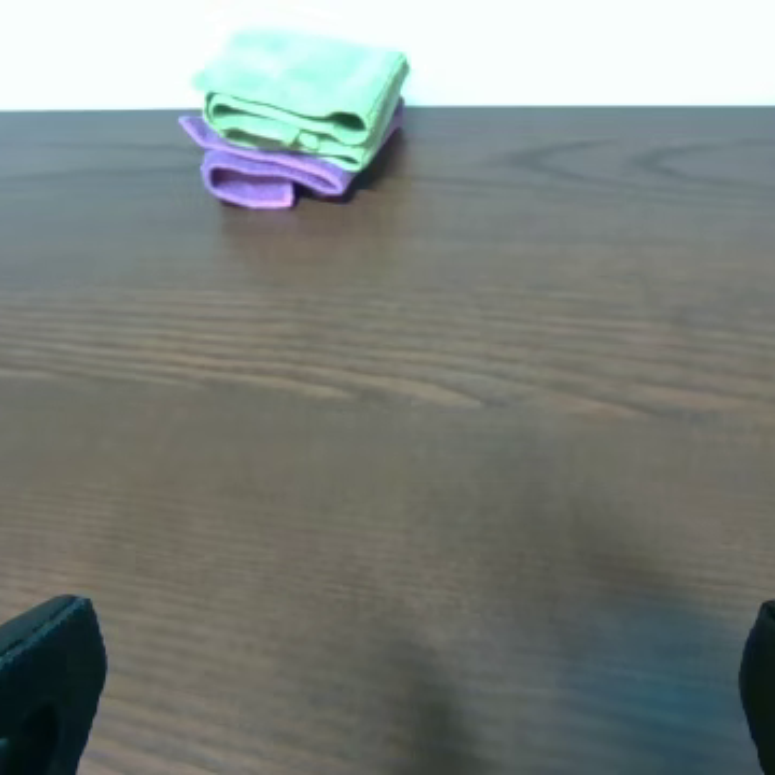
the cloth seen at (304, 89) from gripper fingertips:
0.433 m.
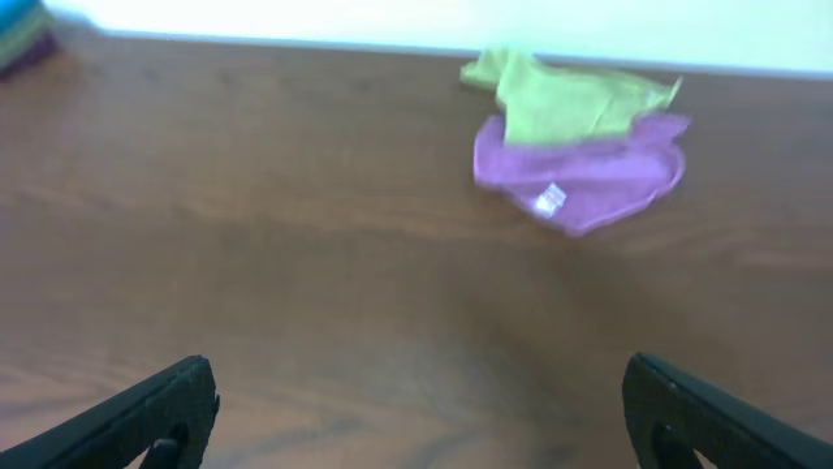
the cloth seen at (582, 184) from gripper fingertips:
0.389 m.
